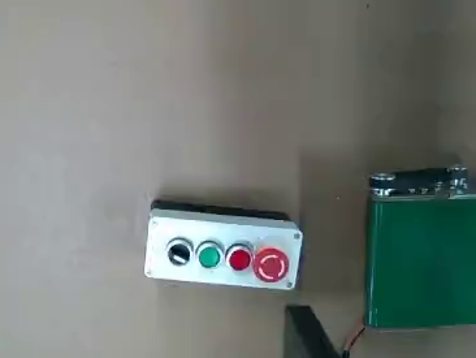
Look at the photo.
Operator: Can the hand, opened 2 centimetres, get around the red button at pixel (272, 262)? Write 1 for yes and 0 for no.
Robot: 0
